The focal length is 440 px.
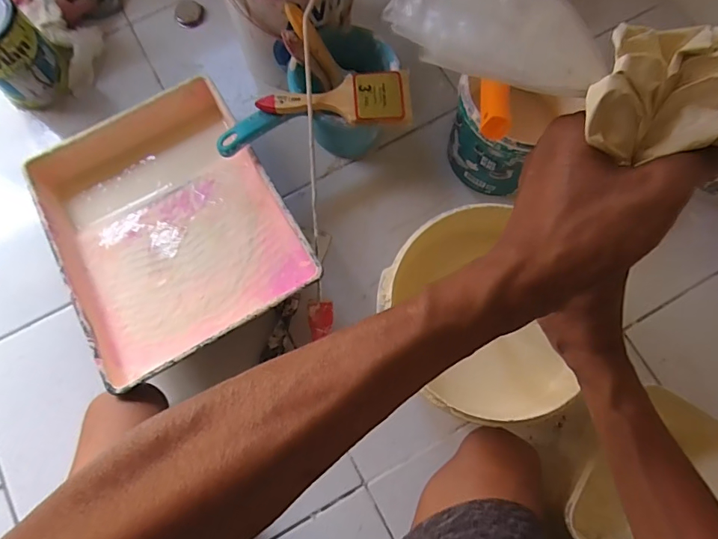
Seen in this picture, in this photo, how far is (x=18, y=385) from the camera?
62.2 cm

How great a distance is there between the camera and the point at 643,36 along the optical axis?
0.180 meters

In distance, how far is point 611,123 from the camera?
183 mm

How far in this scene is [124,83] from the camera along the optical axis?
0.724 m

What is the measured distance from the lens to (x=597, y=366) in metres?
0.293

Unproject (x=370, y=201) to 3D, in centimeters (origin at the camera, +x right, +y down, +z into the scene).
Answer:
(1.8, -10.5, 68.3)

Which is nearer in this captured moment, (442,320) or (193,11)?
(442,320)

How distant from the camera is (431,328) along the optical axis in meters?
0.179

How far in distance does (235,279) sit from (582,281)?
46.0cm

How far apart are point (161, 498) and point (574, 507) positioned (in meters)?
0.480

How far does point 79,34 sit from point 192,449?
813mm

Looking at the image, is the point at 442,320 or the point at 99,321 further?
the point at 99,321

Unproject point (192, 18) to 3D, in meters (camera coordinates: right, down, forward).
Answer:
(-0.280, -0.422, 0.748)

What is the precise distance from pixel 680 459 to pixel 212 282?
49.8 cm

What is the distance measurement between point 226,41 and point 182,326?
50.0 centimetres

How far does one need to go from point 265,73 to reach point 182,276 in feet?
1.158

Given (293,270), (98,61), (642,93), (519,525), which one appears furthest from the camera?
(98,61)

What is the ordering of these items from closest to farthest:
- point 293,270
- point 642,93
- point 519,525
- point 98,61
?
point 642,93 → point 519,525 → point 293,270 → point 98,61

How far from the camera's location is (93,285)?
1.936 ft

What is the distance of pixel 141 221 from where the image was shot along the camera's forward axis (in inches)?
24.52

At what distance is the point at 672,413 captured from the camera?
50.8 cm

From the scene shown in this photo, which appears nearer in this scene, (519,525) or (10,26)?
(519,525)

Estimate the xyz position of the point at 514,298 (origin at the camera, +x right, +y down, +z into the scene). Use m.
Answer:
(0.064, 0.012, 0.183)
